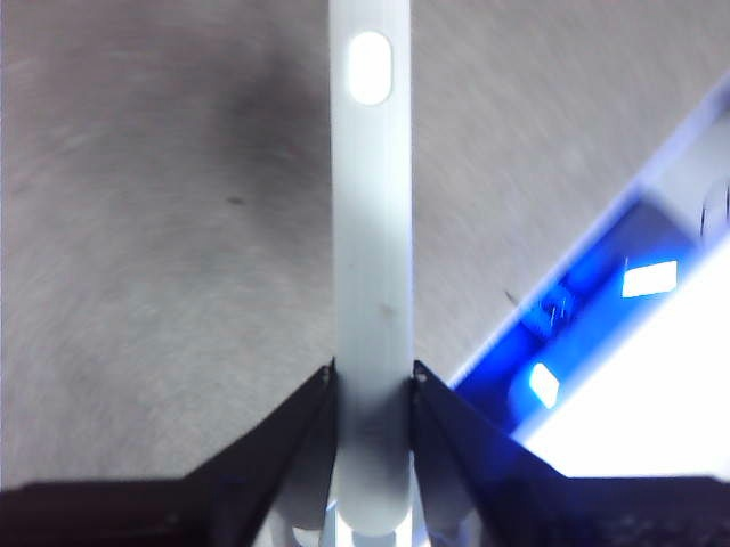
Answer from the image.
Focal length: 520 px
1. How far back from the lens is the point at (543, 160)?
27.1 centimetres.
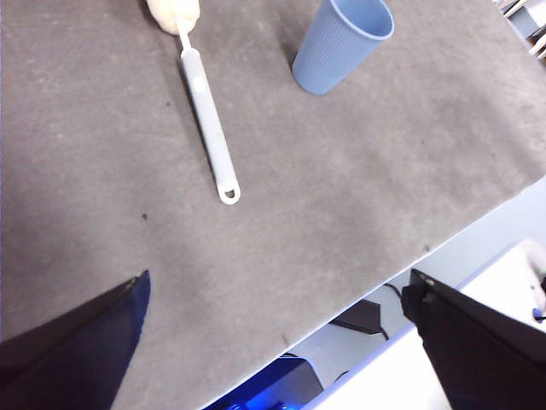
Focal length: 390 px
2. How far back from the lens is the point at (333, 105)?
48.1 centimetres.
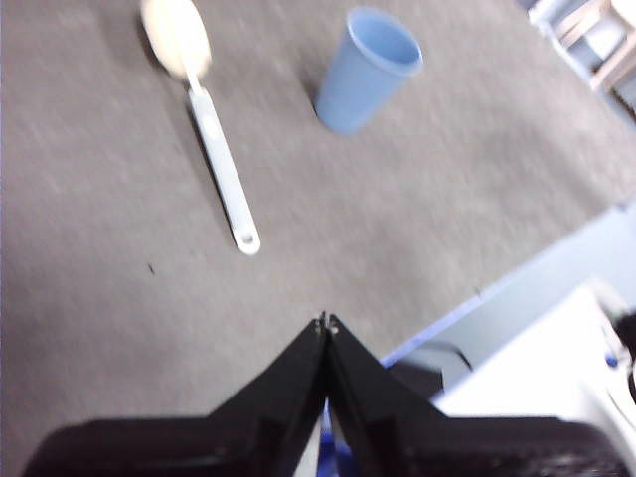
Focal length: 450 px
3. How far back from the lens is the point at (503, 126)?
65.4 centimetres.
